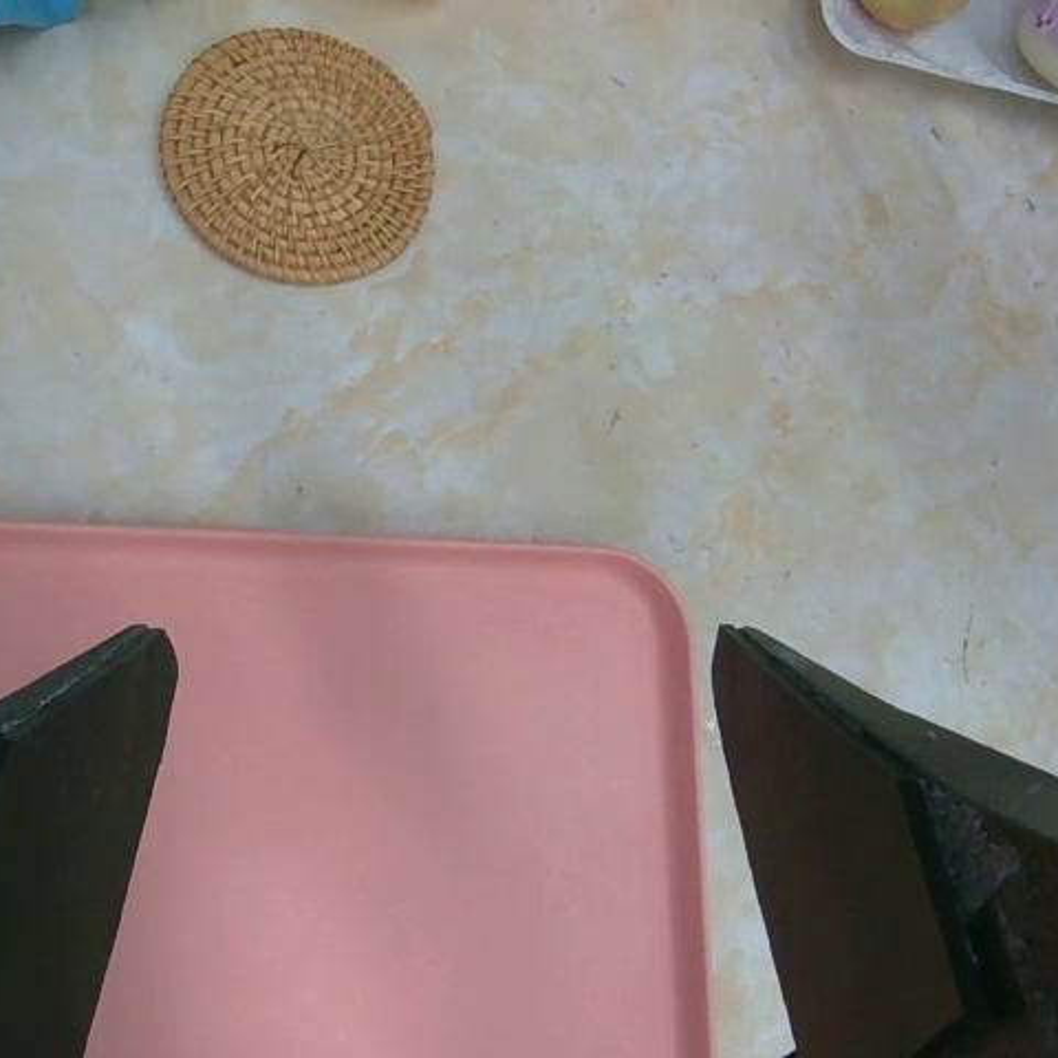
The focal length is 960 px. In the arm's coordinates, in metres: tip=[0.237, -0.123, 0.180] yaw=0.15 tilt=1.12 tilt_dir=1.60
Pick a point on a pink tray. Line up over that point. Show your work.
Pink tray: at (419, 880)
Going straight down, the gripper lands at: (311, 708)
Offset right in the picture: about 0.036 m
Offset up in the picture: about -0.054 m
Picture right, in the arm's axes = (cos(yaw), sin(yaw)) = (cos(0.15), sin(0.15)) = (0.989, 0.149)
Picture up, in the arm's axes = (-sin(yaw), cos(yaw)) = (-0.149, 0.989)
Move = offset right * picture right + offset up * picture up = 0.036 * (0.989, 0.149) + (-0.054) * (-0.149, 0.989) = (0.044, -0.048) m
Target = tip + move = (0.237, -0.123) + (0.044, -0.048) = (0.281, -0.171) m
Length of the move = sqrt(0.044^2 + (-0.048)^2) = 0.065 m
Lined up to begin with (within 0.02 m)? 0.065 >= 0.02, so no
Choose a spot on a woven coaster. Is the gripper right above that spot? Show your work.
Woven coaster: at (296, 148)
Going straight down, the gripper lands at: (311, 708)
Offset right in the picture: about -0.015 m
Offset up in the picture: about 0.194 m
Picture right, in the arm's axes = (cos(yaw), sin(yaw)) = (cos(0.15), sin(0.15)) = (0.989, 0.149)
Picture up, in the arm's axes = (-sin(yaw), cos(yaw)) = (-0.149, 0.989)
Move = offset right * picture right + offset up * picture up = -0.015 * (0.989, 0.149) + 0.194 * (-0.149, 0.989) = (-0.044, 0.190) m
Target = tip + move = (0.237, -0.123) + (-0.044, 0.190) = (0.193, 0.067) m
Length of the move = sqrt((-0.044)^2 + 0.190^2) = 0.195 m
Lined up (within 0.02 m)? 0.195 >= 0.02, so no
